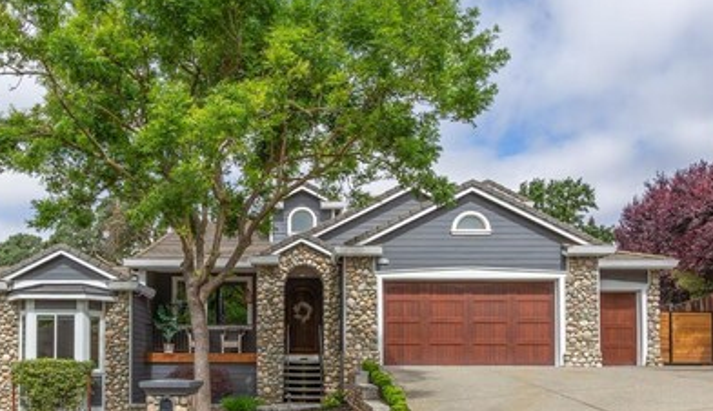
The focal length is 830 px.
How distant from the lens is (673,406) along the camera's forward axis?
1404cm

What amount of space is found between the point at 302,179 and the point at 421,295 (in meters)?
7.65

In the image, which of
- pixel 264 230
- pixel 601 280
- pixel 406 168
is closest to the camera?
pixel 406 168

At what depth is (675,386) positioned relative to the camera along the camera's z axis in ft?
54.5

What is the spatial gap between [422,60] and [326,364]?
33.3 ft

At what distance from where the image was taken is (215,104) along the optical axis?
37.2ft

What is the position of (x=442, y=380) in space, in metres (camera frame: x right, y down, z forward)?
(1.85, 3.79, 18.09)

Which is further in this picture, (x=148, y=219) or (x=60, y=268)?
(x=60, y=268)

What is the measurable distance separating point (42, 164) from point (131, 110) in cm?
232

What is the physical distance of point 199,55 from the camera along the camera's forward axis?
13513 mm

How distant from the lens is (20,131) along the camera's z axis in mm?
13198

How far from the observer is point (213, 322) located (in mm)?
24348

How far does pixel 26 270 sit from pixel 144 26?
9.29 meters

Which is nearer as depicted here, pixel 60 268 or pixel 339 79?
pixel 339 79

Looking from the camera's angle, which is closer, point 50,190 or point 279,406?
point 50,190

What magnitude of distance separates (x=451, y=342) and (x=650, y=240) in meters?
15.2

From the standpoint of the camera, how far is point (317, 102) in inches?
531

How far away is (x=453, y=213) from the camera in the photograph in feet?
70.2

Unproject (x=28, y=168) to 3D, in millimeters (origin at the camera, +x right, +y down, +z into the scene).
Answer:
(-5597, -636, 13722)

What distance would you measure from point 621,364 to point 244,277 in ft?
34.5

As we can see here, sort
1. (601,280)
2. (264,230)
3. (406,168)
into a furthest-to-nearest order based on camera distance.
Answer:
(601,280)
(264,230)
(406,168)

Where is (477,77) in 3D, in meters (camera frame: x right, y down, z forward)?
(1.96, -2.10, 13.67)

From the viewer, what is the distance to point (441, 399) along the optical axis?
51.7 ft
